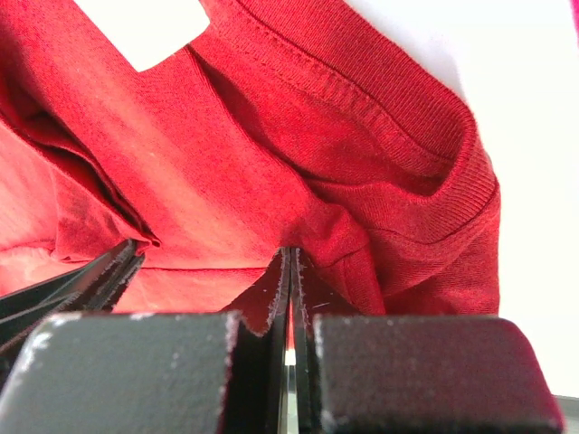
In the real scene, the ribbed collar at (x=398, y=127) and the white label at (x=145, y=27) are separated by 3 inches, point to point.
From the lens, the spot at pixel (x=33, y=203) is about 8 inches away.
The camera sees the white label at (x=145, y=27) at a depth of 4 inches.
